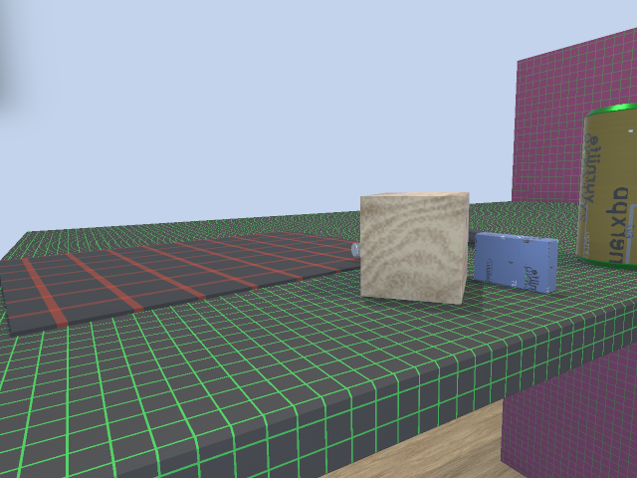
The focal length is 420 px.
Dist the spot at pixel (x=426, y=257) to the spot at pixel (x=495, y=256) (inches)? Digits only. 2.7
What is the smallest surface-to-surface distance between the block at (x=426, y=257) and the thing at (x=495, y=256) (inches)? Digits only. 0.2
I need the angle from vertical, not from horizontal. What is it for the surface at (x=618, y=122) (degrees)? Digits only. 0
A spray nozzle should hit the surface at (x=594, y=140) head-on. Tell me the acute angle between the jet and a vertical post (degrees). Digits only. 90
